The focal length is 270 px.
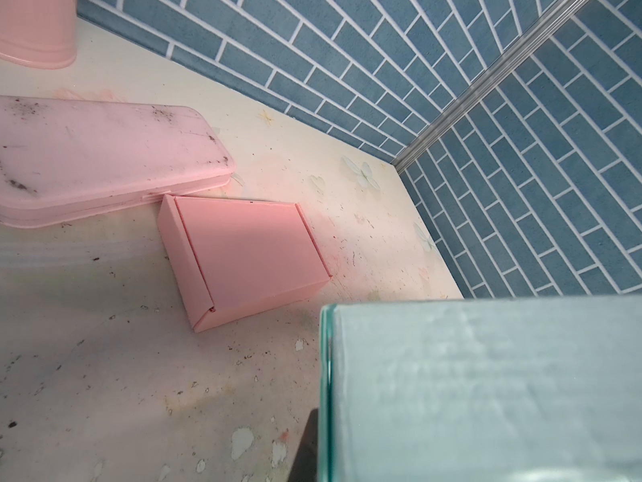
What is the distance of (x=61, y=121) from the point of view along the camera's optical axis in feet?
0.76

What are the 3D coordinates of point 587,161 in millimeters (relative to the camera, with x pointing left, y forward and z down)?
(-567, 568, -157)

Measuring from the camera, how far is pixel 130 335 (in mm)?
205

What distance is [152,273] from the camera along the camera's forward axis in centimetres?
23.9

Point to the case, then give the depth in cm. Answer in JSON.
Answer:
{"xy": [80, 154], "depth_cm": 22.5}

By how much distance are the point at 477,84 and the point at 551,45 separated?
0.15 m

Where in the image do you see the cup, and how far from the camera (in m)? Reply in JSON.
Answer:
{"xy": [18, 37], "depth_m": 0.257}

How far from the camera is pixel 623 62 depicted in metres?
0.55

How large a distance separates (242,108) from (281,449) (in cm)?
45.0

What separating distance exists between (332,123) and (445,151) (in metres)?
0.36

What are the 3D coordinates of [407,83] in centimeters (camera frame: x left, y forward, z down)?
(-20.2, 64.4, -33.5)

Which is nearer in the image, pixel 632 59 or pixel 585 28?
pixel 632 59

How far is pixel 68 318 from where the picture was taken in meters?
0.19

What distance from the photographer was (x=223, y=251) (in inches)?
9.61

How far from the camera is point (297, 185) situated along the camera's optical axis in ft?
1.48

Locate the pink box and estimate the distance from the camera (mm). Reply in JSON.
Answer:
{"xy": [242, 258], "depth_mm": 252}

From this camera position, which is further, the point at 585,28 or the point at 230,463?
the point at 585,28

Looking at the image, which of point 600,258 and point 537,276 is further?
point 537,276

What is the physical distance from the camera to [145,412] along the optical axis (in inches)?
7.33

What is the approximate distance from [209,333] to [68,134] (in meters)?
0.18
